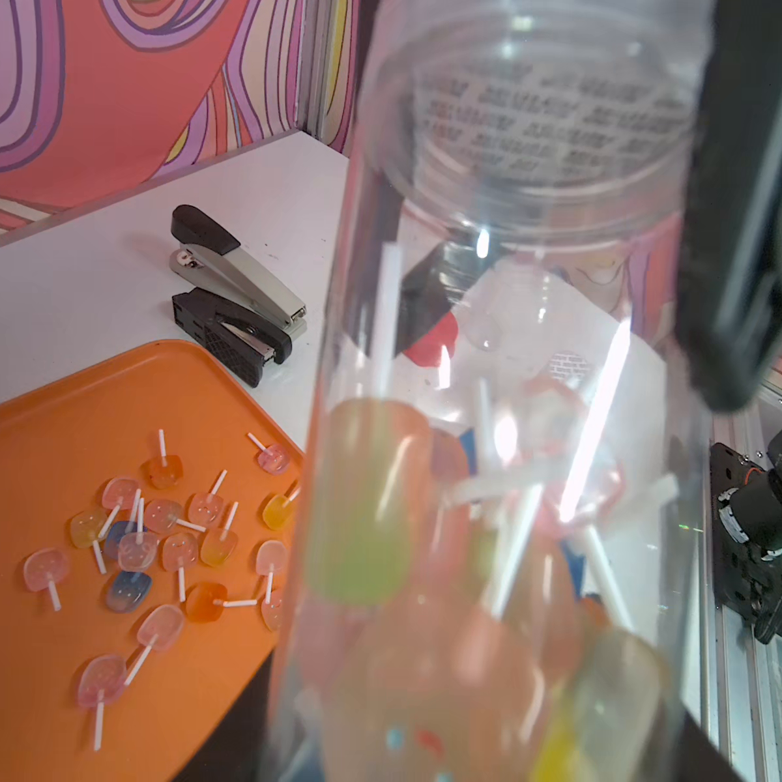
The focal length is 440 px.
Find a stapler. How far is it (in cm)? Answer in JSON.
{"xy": [243, 316], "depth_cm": 40.4}
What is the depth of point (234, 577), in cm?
29.6
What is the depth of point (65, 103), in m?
0.433
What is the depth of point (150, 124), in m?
0.522
